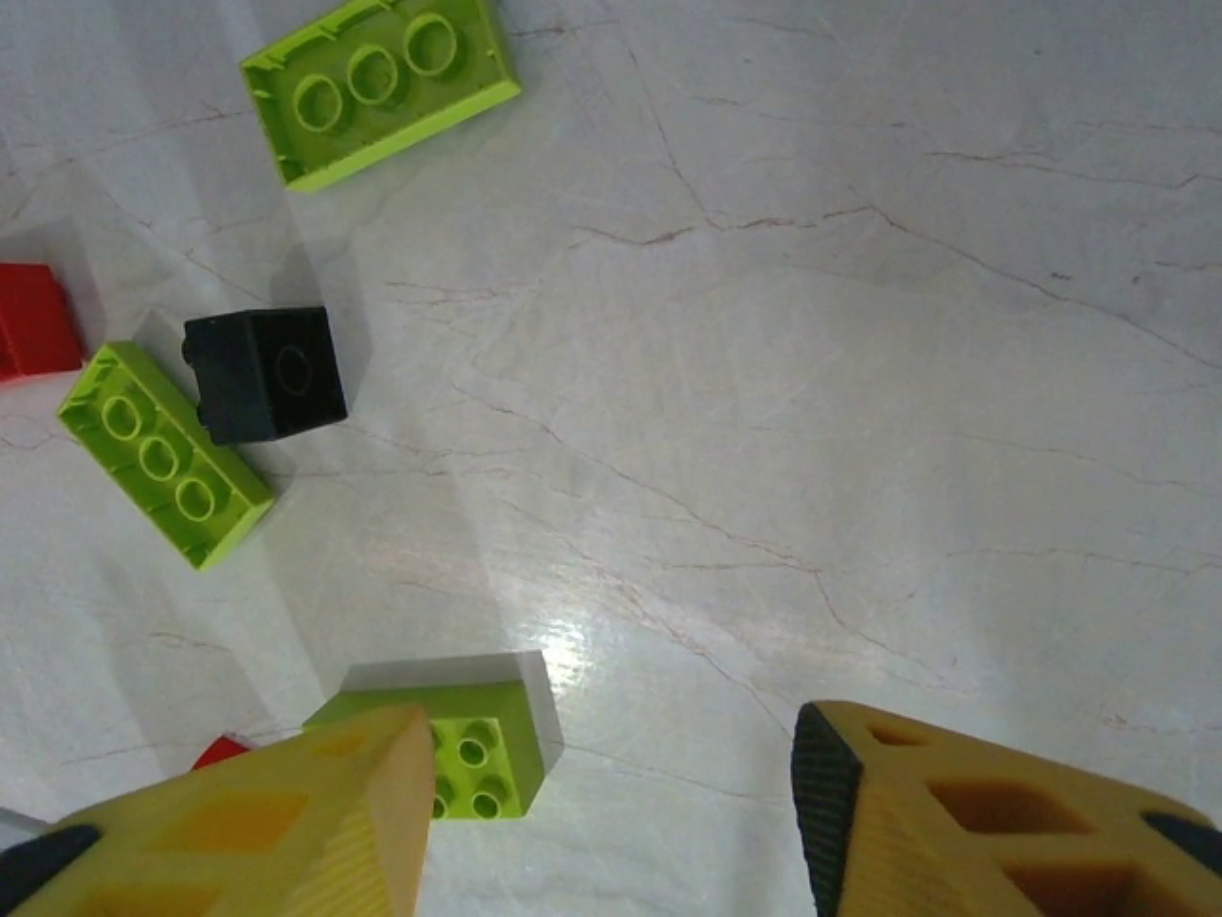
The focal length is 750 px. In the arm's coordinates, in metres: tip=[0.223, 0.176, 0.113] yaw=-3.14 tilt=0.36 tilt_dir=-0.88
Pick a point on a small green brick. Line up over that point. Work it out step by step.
Small green brick: at (489, 763)
Spot straight below the gripper: (705, 526)
Gap right in the picture: about -0.055 m
Gap up in the picture: about -0.065 m
Picture right, in the arm's axes = (cos(yaw), sin(yaw)) = (cos(-3.14), sin(-3.14)) = (-1.000, -0.002)
Picture up, in the arm's axes = (-sin(yaw), cos(yaw)) = (0.002, -1.000)
Move = gap right * picture right + gap up * picture up = -0.055 * (-1.000, -0.002) + (-0.065) * (0.002, -1.000) = (0.055, 0.065) m
Target = tip + move = (0.223, 0.176) + (0.055, 0.065) = (0.278, 0.241) m
Length of the move = sqrt(0.055^2 + 0.065^2) = 0.085 m
Lined up before moving (within 0.02 m)? 0.085 >= 0.02, so no
